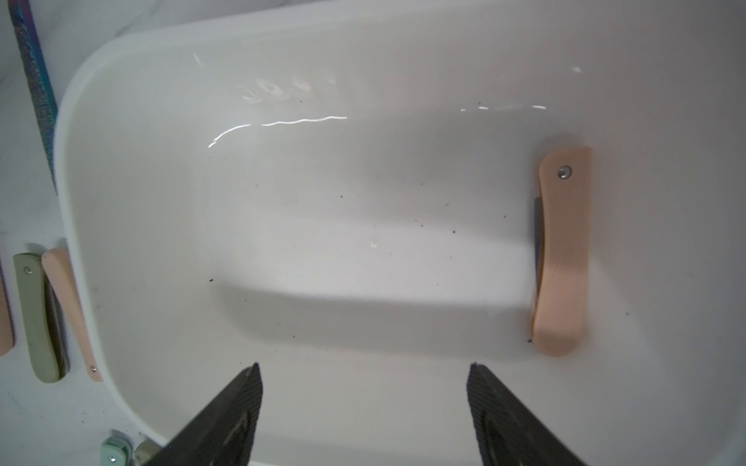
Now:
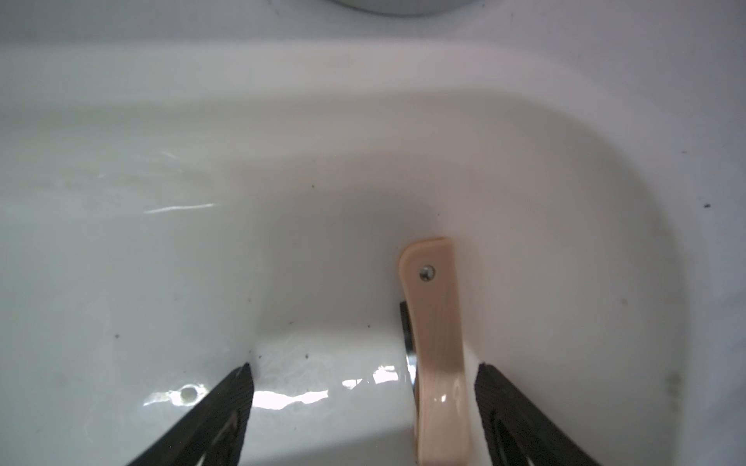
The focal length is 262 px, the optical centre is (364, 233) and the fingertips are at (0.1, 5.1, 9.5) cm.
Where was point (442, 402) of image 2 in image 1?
[563, 283]
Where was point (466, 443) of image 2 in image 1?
[581, 323]
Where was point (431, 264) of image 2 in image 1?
[569, 165]
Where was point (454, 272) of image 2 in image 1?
[589, 173]
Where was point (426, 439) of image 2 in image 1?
[543, 312]
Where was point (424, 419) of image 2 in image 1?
[545, 293]
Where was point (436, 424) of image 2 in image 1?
[554, 301]
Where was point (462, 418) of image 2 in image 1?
[580, 302]
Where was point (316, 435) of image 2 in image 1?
[450, 293]
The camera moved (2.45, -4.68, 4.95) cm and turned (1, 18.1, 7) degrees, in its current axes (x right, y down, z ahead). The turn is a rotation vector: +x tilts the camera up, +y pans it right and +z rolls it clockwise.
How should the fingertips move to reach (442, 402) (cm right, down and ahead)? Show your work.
Same point in image 1: (563, 283)
Lens distortion: small
With the camera's turn undone = (563, 283) rotated by (-1, -18.1, -7) degrees = (459, 263)
Disparity in y = 263 - 402 = -139 px
Pixels from centre = 263 - 233 = 30 px
Depth = (focal length * move down - pixels from centre * move ahead) / disparity = (262 * (-4.68) - 30 * 4.95) / (-139) = (-1226.16 - 148.5) / (-139) = -1374.66 / (-139) = 9.9 cm
Right of the camera: about 3.0 cm
Down from the camera: about 6.0 cm
From the fingertips = (right, down, depth) - fingertips = (3.0, 6.0, 9.9) - (0.1, 5.1, 9.5) = (2.9, 0.9, 0.4) cm
Between the fingers? maybe
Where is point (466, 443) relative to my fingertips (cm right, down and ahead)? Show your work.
Same point in image 1: (581, 323)
Lens distortion: small
With the camera's turn undone = (581, 323) rotated by (-1, -18.1, -7) degrees = (476, 294)
Disparity in y = 294 - 443 = -149 px
Pixels from centre = 294 - 233 = 61 px
Depth = (focal length * move down - pixels from centre * move ahead) / disparity = (262 * (-4.68) - 61 * 4.95) / (-149) = (-1226.16 - 301.95) / (-149) = -1528.11 / (-149) = 10.3 cm
Right of the camera: about 4.1 cm
Down from the camera: about 7.7 cm
From the fingertips = (right, down, depth) - fingertips = (4.1, 7.7, 10.3) - (0.1, 5.1, 9.5) = (4.0, 2.6, 0.8) cm
Between the fingers? no
